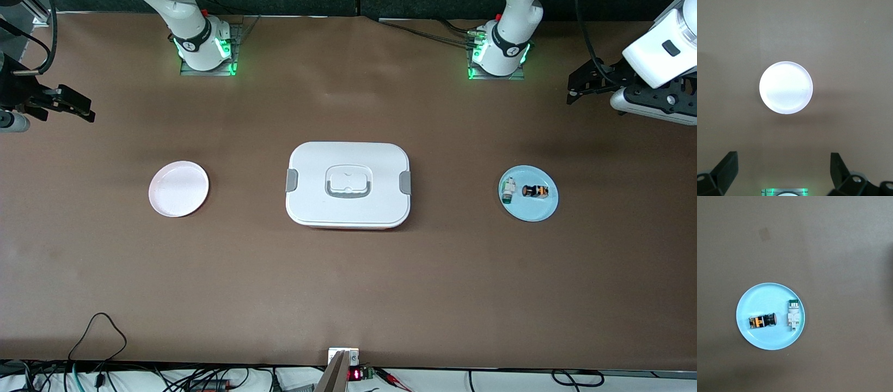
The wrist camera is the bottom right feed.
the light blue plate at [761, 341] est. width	18.6 cm.
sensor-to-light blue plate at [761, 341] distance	63.6 cm.
